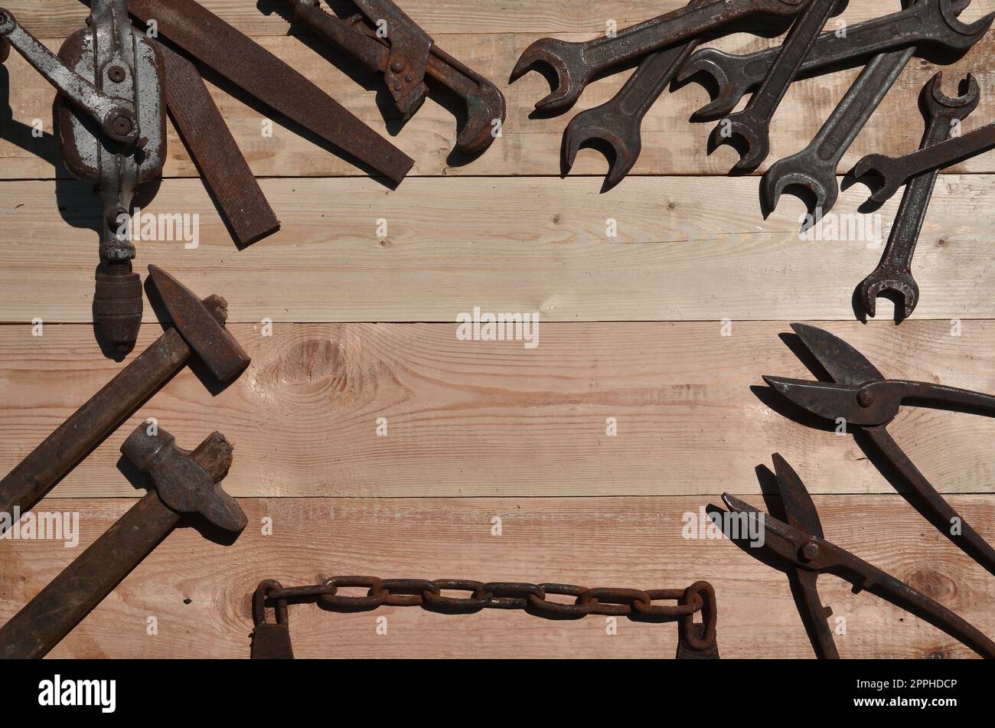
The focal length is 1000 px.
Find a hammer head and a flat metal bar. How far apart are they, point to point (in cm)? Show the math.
Hammer head: at (187, 474), depth ≈ 69.9 cm
Flat metal bar: at (216, 152), depth ≈ 71.6 cm
Difference across the image ≈ 22.9 cm
Depth difference = 71.6 - 69.9 = 1.7 cm
Distance = sqrt(difference across the image^2 + depth difference^2) = sqrt(22.9^2 + 1.7^2) = 23.0 cm
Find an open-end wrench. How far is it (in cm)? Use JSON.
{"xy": [915, 205], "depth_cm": 71.5}
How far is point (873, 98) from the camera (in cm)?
71.4
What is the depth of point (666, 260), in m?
0.73
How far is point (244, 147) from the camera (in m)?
0.73
